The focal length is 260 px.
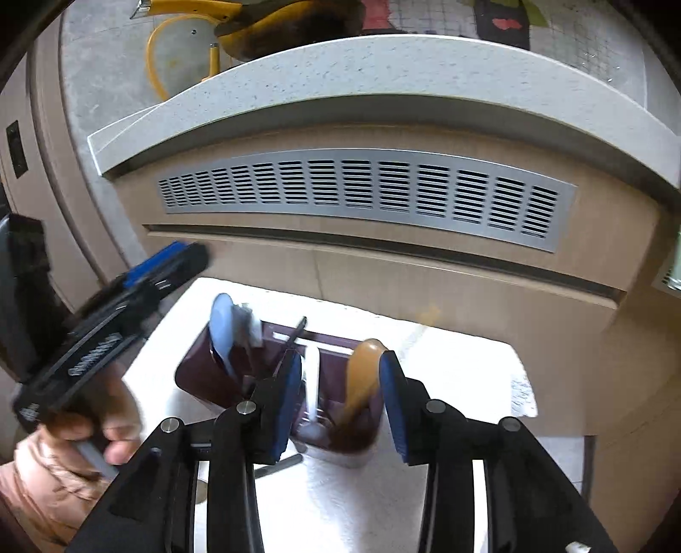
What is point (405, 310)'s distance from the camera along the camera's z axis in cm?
35.0

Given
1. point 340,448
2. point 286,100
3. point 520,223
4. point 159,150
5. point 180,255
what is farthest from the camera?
point 159,150

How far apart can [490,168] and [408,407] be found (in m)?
0.214

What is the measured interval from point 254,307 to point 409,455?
366 mm

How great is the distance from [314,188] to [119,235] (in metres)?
0.525

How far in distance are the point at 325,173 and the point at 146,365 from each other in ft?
1.289

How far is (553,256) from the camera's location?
8.33 inches

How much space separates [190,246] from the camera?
139mm

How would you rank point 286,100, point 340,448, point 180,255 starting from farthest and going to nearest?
1. point 286,100
2. point 340,448
3. point 180,255

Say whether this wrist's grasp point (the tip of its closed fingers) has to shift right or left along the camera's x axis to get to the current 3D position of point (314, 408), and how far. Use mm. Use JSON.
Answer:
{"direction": "left", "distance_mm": 22}

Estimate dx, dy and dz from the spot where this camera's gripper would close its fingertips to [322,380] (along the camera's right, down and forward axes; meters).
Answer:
(-0.016, 0.043, 0.089)

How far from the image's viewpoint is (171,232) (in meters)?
0.448

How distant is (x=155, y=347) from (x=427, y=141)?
18.72 inches

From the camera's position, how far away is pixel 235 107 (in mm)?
204

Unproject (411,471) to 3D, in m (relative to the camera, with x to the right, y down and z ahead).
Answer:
(0.073, 0.184, 0.209)

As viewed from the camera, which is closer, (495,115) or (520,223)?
(495,115)

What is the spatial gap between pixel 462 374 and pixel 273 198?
31.3 cm

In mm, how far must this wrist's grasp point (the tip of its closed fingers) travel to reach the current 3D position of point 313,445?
78

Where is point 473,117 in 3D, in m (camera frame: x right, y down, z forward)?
(0.113, -0.145, 0.166)

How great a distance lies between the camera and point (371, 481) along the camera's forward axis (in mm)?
207

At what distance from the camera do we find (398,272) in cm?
31.3

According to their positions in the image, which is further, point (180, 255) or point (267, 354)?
point (267, 354)

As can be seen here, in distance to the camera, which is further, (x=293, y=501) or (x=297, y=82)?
(x=293, y=501)

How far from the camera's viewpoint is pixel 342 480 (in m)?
0.211

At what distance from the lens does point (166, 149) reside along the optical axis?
0.968ft

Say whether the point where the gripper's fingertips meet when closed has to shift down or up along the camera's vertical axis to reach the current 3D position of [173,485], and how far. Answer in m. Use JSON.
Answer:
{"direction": "down", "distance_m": 0.019}

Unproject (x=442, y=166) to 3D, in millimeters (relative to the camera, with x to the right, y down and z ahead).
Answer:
(95, -112, 208)
